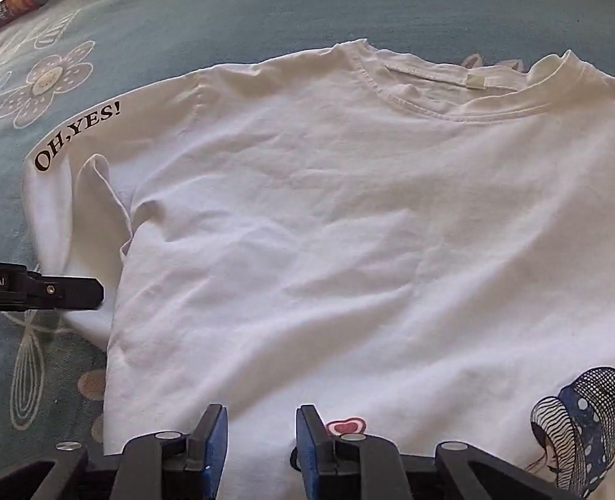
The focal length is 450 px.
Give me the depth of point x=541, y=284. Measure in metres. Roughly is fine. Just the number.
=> 0.22
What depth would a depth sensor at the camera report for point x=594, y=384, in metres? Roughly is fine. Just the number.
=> 0.16
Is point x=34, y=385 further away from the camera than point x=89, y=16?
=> No.
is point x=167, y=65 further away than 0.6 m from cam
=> No.
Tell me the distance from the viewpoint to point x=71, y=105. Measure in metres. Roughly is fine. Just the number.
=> 0.45
